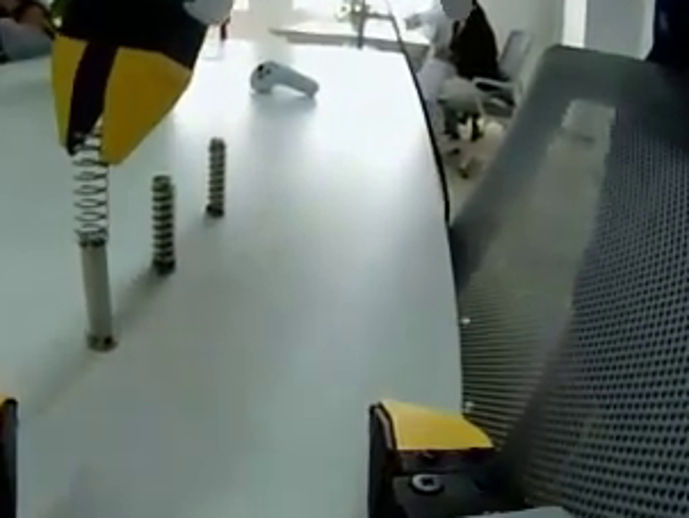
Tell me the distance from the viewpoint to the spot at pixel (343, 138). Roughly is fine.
24 inches
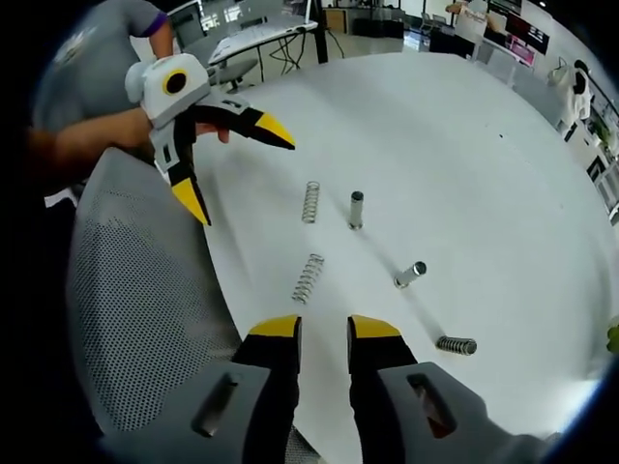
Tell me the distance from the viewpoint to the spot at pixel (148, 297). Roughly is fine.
6 inches
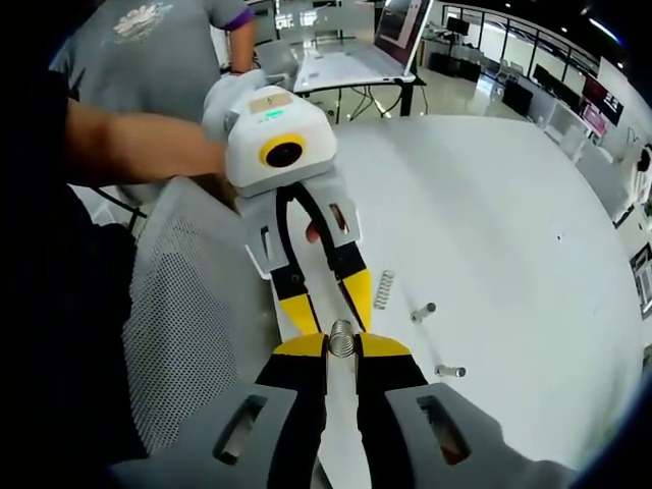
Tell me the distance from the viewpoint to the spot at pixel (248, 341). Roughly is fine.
10 inches
